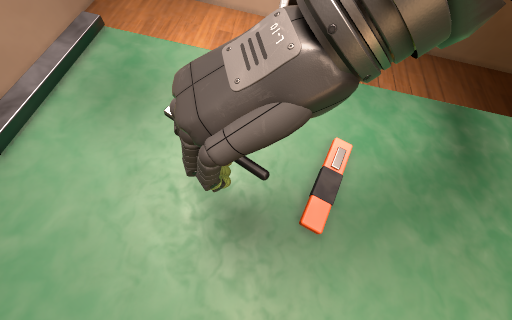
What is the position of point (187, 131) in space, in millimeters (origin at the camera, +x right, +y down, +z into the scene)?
(-40, -17, 122)

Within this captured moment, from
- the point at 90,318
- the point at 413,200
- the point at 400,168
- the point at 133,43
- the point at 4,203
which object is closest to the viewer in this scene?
the point at 90,318

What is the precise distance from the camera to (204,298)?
0.276 meters

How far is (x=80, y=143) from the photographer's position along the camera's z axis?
0.345m

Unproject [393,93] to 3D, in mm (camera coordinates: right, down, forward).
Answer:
(319, -154, 485)

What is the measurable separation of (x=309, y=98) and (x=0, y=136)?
464mm

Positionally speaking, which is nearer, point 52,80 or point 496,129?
point 52,80

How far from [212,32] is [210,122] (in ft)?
5.923

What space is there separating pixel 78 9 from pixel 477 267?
235.4cm

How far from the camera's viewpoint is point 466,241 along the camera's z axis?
0.353 metres

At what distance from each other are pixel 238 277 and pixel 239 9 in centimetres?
205.4

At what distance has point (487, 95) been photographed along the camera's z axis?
1685 millimetres

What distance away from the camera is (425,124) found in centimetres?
45.6

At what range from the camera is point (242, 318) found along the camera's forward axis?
272 millimetres

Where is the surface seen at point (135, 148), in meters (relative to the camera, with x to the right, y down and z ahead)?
(-0.203, -0.019, 0.353)

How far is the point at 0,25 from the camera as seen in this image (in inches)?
42.99

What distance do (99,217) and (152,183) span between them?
3.24 inches

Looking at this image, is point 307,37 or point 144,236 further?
point 144,236

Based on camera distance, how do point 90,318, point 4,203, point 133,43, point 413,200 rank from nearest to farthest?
1. point 90,318
2. point 4,203
3. point 413,200
4. point 133,43

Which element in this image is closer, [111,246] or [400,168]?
[111,246]

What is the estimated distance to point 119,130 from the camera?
36.3 cm

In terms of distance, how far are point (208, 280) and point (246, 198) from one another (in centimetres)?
12.5

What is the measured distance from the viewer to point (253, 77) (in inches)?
4.18
